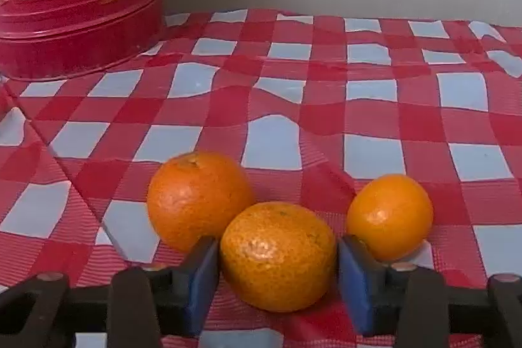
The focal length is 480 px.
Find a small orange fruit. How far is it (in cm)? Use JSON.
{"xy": [278, 250], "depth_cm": 12.6}
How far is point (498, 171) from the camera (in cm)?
21.8
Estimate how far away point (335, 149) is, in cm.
23.3
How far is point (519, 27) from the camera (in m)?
0.404
